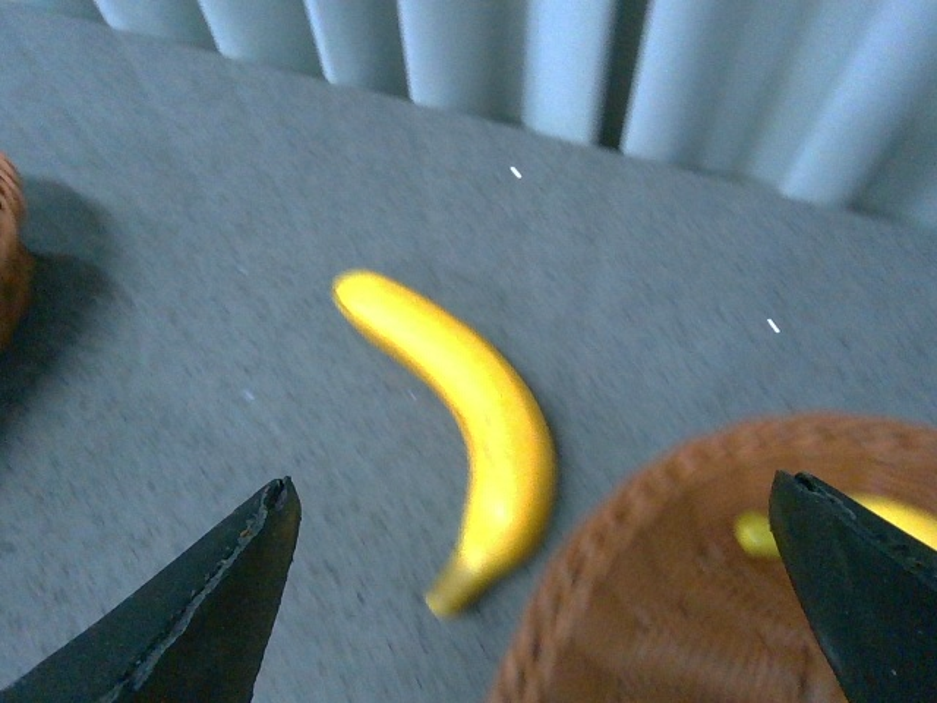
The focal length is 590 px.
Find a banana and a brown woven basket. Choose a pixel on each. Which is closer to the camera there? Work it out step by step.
Banana: at (492, 406), depth ≈ 26.4 cm
Brown woven basket: at (652, 608), depth ≈ 23.9 cm
Depths: 23.9 < 26.4
Closer: brown woven basket
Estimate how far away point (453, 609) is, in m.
0.25
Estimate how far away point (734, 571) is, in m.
0.25
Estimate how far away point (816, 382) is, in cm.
30.1
